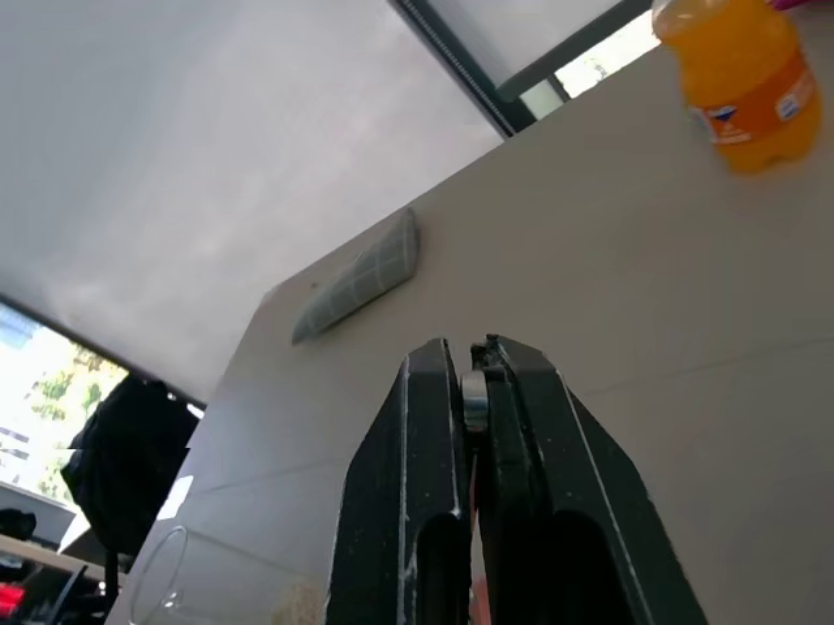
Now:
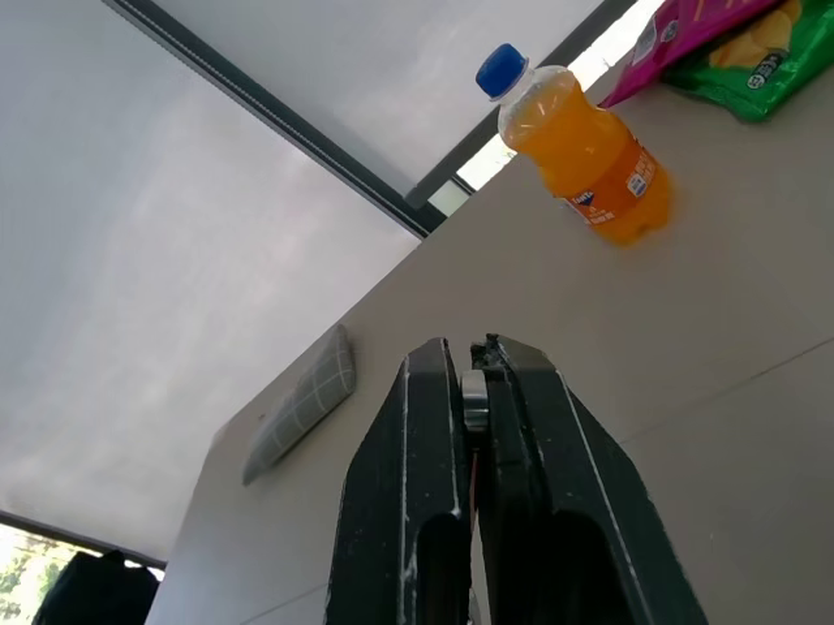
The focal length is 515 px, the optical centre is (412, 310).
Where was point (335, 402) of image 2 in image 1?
[394, 284]
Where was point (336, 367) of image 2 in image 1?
[401, 249]
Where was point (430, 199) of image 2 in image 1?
[522, 96]
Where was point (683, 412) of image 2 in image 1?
[774, 352]
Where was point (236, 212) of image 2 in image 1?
[318, 74]
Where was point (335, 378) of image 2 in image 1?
[398, 259]
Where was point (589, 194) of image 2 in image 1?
[730, 109]
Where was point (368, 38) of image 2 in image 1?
out of view
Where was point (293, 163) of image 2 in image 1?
[387, 29]
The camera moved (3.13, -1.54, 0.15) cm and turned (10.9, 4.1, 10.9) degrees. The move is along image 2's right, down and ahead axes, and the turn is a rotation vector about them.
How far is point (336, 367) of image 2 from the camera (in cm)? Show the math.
Match in image 1: (401, 249)
Lens distortion: small
Without the rotation = (401, 249) rotated by (-10.9, -4.1, -10.9) degrees = (362, 353)
Parallax in x = 362 - 336 = 26 px
Pixels from centre = 362 - 412 = -50 px
Depth = (focal length * move right - pixels from centre * move ahead) / parallax = (515 * 3.13 - (-50) * 0.15) / 26 = (1611.95 - (-7.5)) / 26 = 1619.45 / 26 = 62.3 cm
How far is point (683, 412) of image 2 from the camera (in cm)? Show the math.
Match in image 1: (774, 352)
Lens distortion: small
Without the rotation = (774, 352) rotated by (-10.9, -4.1, -10.9) degrees = (739, 383)
Parallax in x = 739 - 683 = 56 px
Pixels from centre = 739 - 412 = 327 px
Depth = (focal length * move right - pixels from centre * move ahead) / parallax = (515 * 3.13 - 327 * 0.15) / 56 = (1611.95 - 49.05) / 56 = 1562.9 / 56 = 27.9 cm
